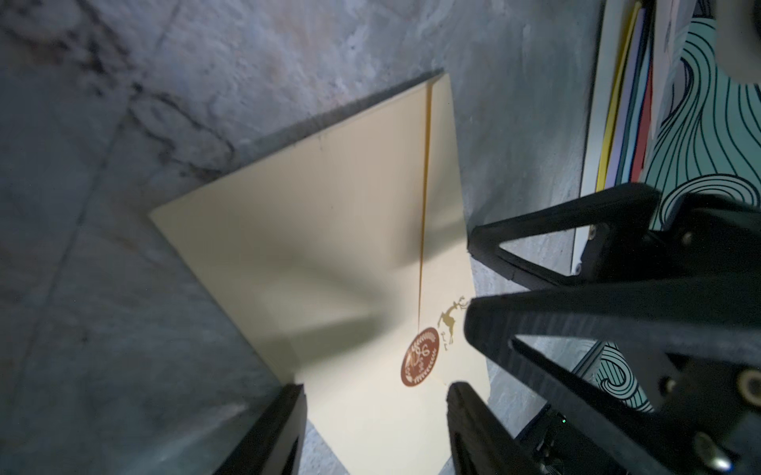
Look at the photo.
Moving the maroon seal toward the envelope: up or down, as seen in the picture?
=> Up
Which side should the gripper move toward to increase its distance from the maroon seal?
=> Left
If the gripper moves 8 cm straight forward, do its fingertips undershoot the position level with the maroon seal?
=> No
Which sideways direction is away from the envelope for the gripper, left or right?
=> Right
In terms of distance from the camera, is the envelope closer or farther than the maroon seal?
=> Closer
